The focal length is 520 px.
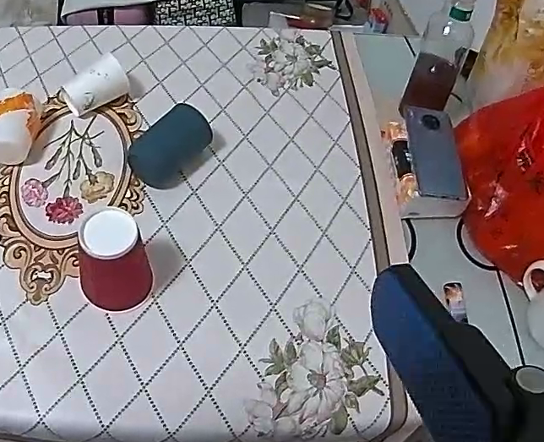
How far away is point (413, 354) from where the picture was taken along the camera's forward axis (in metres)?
0.107

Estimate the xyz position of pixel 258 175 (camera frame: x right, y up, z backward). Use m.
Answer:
(-0.021, 0.067, -0.770)

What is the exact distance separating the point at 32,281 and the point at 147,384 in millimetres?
203

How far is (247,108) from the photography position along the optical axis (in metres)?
0.842

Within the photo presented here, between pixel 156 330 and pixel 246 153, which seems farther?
pixel 246 153

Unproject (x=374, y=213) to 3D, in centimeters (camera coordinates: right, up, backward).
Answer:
(15.1, 0.8, -76.0)

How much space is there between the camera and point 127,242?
558 millimetres

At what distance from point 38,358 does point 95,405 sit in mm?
91

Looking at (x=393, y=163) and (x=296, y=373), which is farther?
(x=393, y=163)

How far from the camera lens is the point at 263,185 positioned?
760mm

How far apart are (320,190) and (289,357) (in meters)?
0.259

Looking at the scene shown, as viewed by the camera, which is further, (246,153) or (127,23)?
(127,23)

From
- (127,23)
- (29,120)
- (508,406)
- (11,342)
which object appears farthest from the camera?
(127,23)

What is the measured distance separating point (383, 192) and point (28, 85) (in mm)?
616

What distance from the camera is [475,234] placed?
70.7 centimetres

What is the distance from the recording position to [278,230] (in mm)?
722

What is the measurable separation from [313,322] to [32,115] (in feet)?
1.680

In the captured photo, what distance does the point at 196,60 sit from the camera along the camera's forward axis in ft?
2.930

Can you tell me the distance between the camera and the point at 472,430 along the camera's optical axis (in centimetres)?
8.5

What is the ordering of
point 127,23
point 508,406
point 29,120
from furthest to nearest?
point 127,23 → point 29,120 → point 508,406

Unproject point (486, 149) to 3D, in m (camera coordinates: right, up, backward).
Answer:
(0.305, 0.087, -0.690)

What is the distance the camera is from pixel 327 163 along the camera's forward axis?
2.631 feet

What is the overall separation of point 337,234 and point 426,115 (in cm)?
23.2
